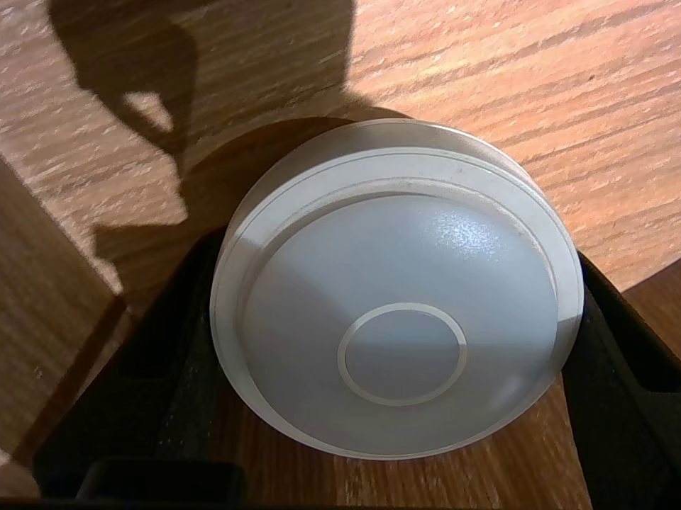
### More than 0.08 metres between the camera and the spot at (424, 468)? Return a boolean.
True

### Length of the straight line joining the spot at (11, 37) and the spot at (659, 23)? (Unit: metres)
0.168

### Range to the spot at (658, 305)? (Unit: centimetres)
16.6

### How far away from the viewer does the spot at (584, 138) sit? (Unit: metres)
0.142

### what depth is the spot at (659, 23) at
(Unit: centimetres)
12.7

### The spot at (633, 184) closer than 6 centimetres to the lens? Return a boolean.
False

